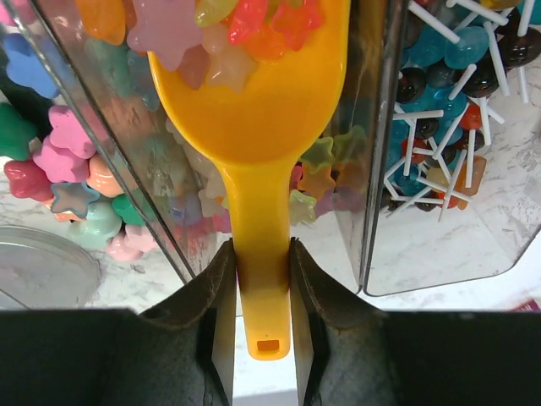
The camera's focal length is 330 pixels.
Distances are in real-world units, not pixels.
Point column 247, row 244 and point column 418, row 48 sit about 10.2 centimeters from each other.
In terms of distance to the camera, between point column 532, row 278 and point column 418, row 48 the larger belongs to point column 532, row 278.
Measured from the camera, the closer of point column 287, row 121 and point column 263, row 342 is point column 287, row 121.
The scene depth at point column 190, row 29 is 9.3 centimeters.
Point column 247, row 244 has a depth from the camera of 12.2 centimeters.
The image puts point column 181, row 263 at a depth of 13.6 centimeters.
